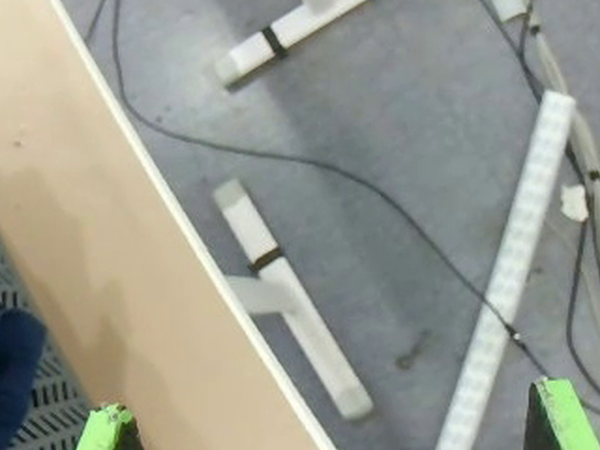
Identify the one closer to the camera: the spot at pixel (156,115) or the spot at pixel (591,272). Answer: Looks like the spot at pixel (591,272).
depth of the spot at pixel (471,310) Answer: That's 1.23 m.
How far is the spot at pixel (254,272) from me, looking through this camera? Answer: Around 1.32 m.
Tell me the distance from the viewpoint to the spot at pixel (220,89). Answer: 1.38 m from the camera.
